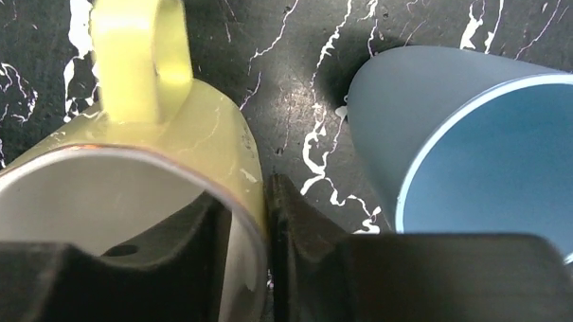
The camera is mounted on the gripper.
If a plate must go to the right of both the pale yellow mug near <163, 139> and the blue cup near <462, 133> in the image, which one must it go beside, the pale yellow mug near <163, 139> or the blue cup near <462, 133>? the blue cup
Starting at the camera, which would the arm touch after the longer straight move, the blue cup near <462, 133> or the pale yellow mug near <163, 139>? the blue cup
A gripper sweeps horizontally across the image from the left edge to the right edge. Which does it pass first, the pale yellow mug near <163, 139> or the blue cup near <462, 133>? the pale yellow mug
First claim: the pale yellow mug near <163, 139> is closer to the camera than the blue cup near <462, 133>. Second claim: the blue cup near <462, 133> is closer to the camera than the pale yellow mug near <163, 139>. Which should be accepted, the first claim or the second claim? the first claim
